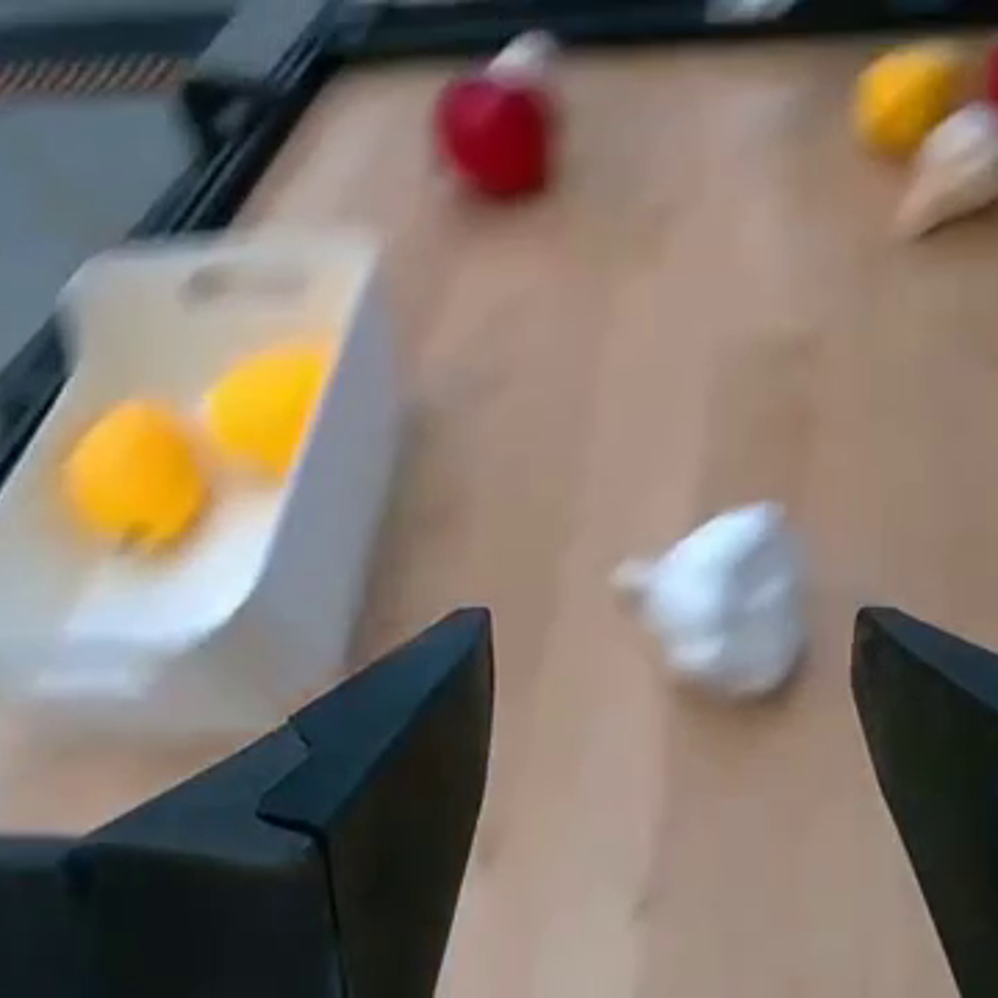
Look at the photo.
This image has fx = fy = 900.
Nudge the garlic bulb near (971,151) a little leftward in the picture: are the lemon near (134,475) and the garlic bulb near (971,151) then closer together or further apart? Closer together
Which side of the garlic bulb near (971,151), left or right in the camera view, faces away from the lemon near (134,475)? Right
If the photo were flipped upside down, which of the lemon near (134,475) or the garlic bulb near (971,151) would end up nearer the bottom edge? The garlic bulb
